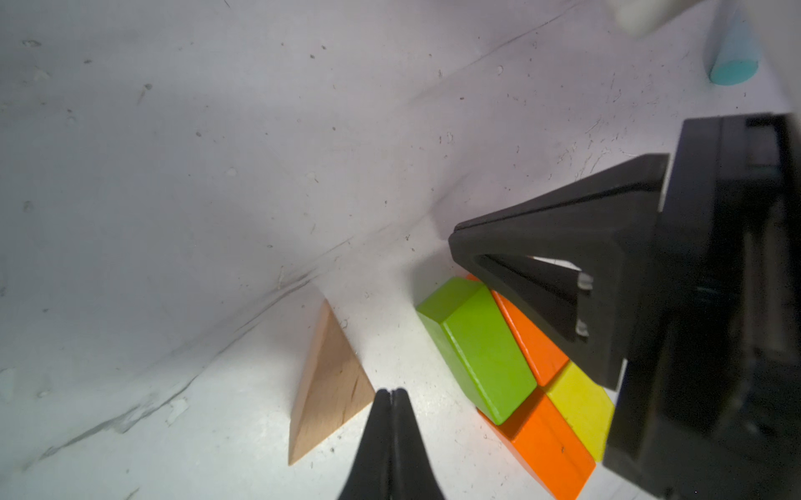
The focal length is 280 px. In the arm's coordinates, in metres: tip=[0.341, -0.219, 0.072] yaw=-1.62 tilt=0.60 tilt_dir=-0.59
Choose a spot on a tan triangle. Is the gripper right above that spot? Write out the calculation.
Tan triangle: pixel (330, 380)
Where the gripper would land: (359, 355)
Offset right in the image: about -0.018 m
Offset up in the image: about 0.001 m
Image right, in the arm's axes = (cos(yaw), sin(yaw)) = (cos(-1.62), sin(-1.62)) = (-0.049, -0.999)
Image up, in the arm's axes = (-sin(yaw), cos(yaw)) = (0.999, -0.049)
Move = offset right * image right + offset up * image up = -0.018 * (-0.049, -0.999) + 0.001 * (0.999, -0.049) = (0.002, 0.018) m
New position = tip + move = (0.341, -0.219) + (0.002, 0.018) = (0.343, -0.201) m
Distance to move = sqrt(0.002^2 + 0.018^2) = 0.018 m
Lined up (within 0.02 m)? 0.018 < 0.02, so yes
